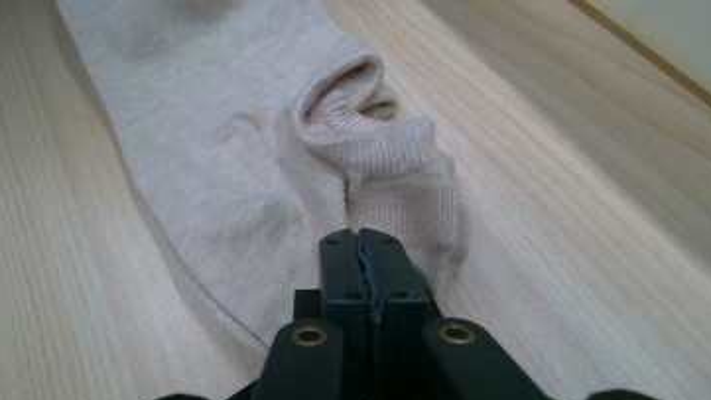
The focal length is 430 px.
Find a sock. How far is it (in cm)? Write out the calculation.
Position in the image: (227, 148)
Endpoints: (142, 201), (392, 93)
Apparent span = √((392 - 142)² + (201 - 93)²) = 272 px
Physical span ≈ 8.6 cm
Distance = focal length · physical span / apparent span = 430 · 8.6 / 272 = 13.6 cm
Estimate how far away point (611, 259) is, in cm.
11.4
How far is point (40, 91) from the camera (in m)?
0.16
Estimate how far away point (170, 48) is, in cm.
16.1
